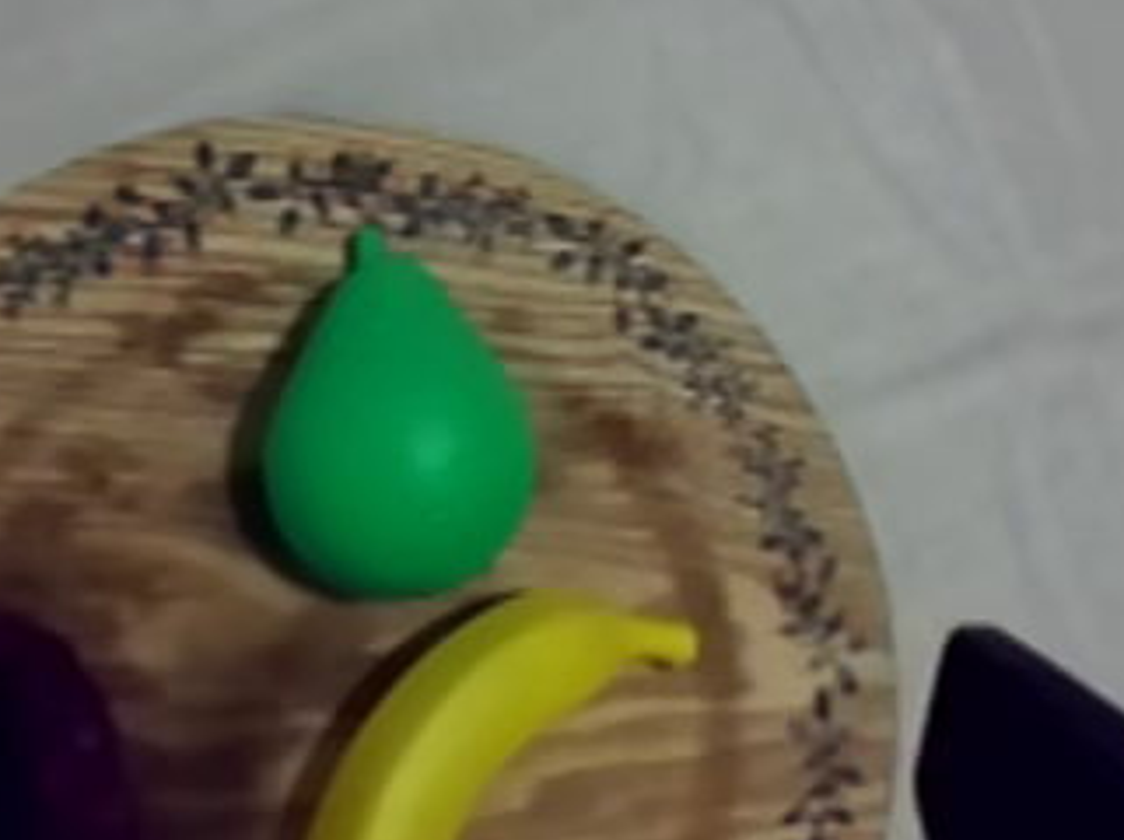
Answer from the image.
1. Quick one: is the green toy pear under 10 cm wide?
yes
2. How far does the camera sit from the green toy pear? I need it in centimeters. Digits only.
31.3
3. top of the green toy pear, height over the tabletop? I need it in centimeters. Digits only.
6.0
